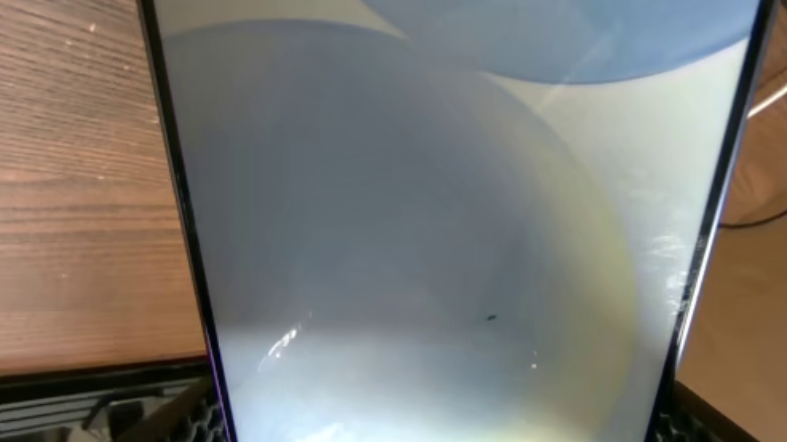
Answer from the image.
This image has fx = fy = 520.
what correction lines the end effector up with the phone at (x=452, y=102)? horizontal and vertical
0.5 cm to the right / 5.7 cm up

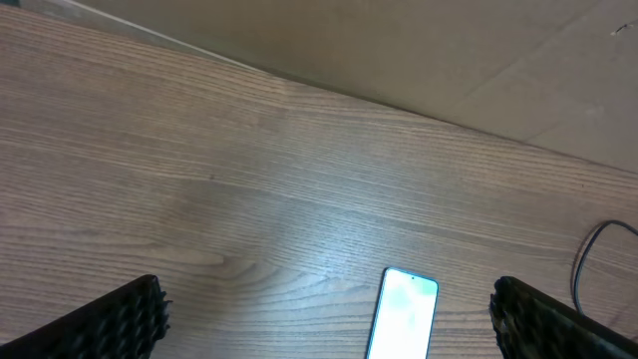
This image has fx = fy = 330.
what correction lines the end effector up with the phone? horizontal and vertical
11.0 cm to the right / 25.2 cm down

